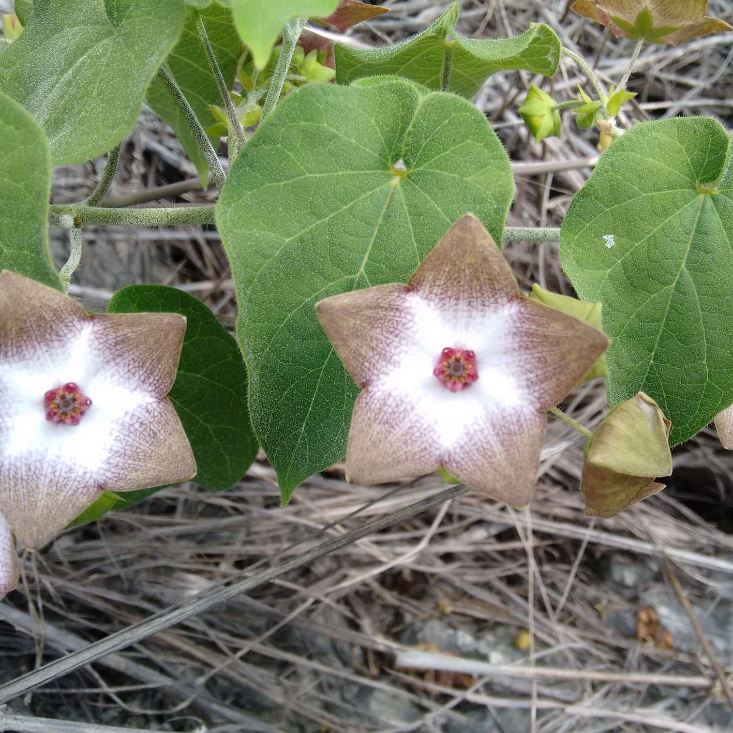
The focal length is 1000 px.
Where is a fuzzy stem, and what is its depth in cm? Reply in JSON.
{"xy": [134, 216], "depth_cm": 21.6}
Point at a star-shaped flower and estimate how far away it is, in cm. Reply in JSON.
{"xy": [456, 368], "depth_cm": 19.1}
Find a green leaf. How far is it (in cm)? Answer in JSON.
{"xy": [341, 238], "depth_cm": 19.4}
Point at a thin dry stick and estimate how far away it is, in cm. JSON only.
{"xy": [200, 605], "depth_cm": 23.6}
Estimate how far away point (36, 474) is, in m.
0.18
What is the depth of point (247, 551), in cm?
30.7
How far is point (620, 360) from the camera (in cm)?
20.3
